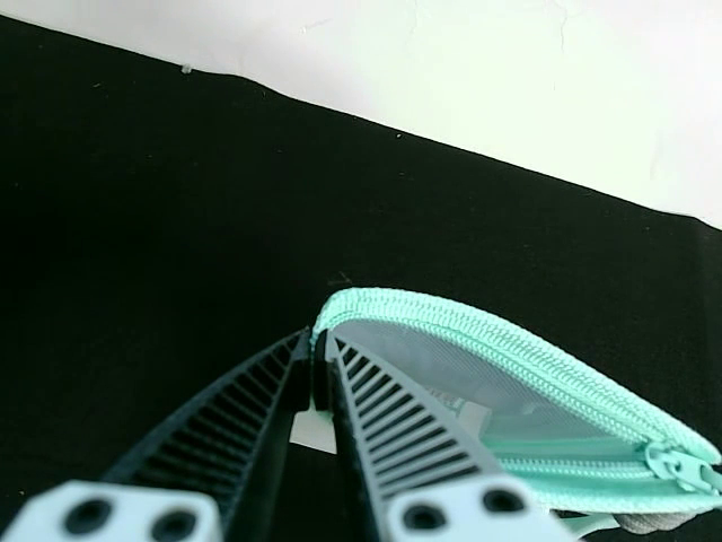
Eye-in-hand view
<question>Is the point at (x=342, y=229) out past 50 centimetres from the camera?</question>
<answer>No.</answer>
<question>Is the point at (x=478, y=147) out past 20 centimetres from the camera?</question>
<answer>Yes.</answer>
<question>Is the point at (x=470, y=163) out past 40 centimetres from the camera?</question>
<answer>No.</answer>
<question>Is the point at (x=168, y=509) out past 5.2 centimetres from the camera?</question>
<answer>Yes.</answer>
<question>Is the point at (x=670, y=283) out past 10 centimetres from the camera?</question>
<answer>Yes.</answer>
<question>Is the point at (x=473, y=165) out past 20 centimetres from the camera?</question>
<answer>Yes.</answer>
